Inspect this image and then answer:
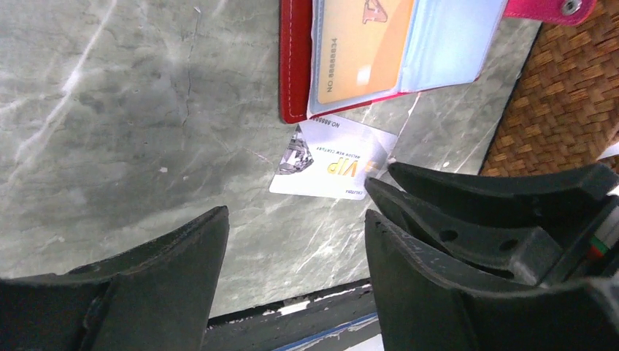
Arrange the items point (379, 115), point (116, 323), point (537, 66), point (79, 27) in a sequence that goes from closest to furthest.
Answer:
point (116, 323) → point (79, 27) → point (379, 115) → point (537, 66)

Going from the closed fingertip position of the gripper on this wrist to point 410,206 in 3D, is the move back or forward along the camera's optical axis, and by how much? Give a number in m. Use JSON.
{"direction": "forward", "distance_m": 0.035}

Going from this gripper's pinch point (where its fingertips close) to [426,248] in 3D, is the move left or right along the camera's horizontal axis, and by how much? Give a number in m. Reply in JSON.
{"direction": "right", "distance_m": 0.042}

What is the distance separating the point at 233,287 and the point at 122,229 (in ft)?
0.299

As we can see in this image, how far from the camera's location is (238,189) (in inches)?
6.69

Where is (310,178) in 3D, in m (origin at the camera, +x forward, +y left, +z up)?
(0.196, -0.001, -0.001)

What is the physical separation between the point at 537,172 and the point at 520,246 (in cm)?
20.1

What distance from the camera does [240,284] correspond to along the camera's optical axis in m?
0.216

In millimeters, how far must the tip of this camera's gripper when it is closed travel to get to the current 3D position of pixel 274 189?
39

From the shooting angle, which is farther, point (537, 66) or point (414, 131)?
point (537, 66)

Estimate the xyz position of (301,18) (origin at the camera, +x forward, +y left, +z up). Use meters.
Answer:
(0.130, 0.003, 0.066)

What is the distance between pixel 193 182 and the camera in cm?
15.3

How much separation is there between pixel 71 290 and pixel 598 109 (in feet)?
1.020

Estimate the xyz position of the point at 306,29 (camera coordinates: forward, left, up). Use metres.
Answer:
(0.133, 0.001, 0.063)

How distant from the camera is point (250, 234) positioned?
0.194 m

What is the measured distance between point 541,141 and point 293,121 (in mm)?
230

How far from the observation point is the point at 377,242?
0.118 metres

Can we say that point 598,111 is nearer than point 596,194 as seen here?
No

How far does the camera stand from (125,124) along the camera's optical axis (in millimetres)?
122

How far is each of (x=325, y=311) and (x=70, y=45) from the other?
289mm

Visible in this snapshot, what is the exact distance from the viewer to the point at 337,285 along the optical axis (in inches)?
11.60

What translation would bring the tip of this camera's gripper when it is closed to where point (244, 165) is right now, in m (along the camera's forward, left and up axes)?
(0.014, 0.027, 0.024)

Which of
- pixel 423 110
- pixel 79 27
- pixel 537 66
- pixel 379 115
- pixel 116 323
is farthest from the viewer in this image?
pixel 537 66

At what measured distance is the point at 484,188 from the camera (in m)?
0.173

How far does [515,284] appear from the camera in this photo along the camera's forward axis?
0.229 ft

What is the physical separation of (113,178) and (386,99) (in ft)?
0.493

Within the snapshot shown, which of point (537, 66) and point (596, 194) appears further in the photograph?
point (537, 66)
